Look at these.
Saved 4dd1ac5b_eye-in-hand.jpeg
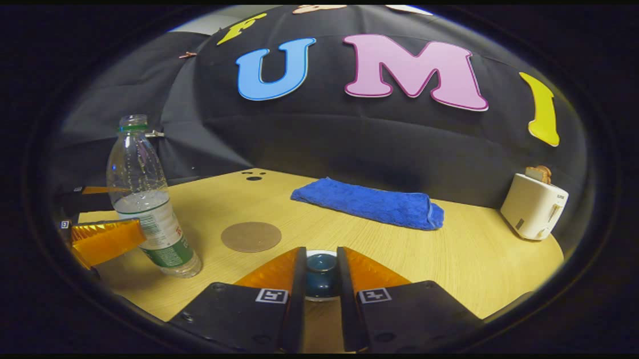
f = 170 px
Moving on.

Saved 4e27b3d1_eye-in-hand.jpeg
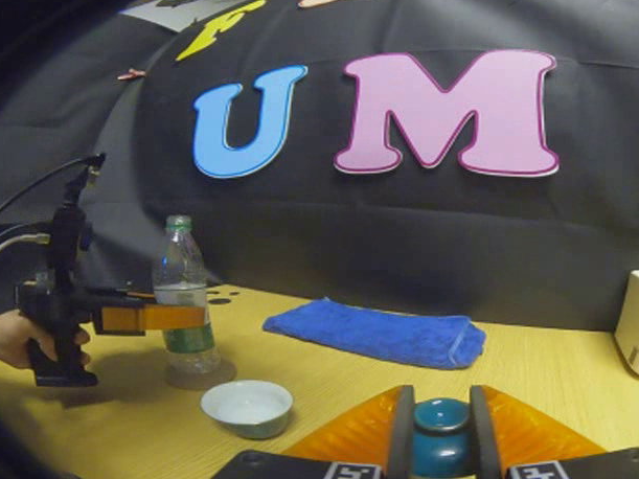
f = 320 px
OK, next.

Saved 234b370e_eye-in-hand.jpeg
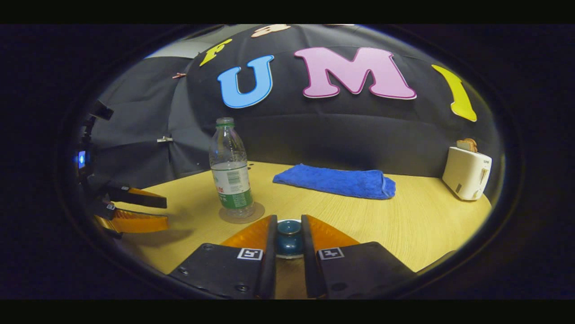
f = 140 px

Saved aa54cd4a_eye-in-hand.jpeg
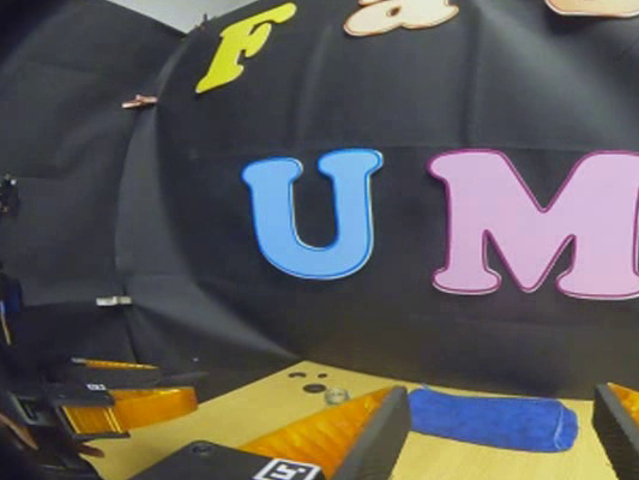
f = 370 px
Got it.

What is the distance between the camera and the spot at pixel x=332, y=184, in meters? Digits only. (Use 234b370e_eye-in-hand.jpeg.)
0.356

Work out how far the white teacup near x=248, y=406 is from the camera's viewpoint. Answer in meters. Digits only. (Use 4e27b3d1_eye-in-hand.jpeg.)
0.263

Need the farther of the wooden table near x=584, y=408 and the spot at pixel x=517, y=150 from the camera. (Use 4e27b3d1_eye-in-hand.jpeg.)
spot at pixel x=517, y=150

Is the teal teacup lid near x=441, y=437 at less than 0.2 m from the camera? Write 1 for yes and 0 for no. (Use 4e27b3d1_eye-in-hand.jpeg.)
1

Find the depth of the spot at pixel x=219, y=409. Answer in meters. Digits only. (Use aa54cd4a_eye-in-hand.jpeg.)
0.793

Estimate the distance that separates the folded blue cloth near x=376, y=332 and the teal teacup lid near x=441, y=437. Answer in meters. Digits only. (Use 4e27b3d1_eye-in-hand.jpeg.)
0.378

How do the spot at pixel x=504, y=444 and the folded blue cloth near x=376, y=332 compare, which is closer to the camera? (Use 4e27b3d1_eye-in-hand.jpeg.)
spot at pixel x=504, y=444

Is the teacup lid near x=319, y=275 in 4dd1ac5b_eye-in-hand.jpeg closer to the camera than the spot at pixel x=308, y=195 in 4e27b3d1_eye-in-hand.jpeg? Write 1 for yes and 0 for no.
1

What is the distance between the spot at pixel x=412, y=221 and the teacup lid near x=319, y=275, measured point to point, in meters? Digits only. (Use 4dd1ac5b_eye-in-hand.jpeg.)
0.262

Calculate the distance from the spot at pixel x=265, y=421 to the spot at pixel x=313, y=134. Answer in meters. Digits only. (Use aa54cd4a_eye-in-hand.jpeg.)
0.698

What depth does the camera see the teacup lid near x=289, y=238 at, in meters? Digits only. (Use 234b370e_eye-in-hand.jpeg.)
0.112

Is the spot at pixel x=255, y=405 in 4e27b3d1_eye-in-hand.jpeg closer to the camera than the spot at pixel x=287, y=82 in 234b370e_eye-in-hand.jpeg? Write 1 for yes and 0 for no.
1

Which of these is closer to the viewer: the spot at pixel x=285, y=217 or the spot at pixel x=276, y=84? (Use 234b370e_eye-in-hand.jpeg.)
spot at pixel x=285, y=217

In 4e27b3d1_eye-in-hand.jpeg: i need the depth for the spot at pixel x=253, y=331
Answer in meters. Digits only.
0.517

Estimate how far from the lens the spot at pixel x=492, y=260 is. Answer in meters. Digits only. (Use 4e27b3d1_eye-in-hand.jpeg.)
0.454

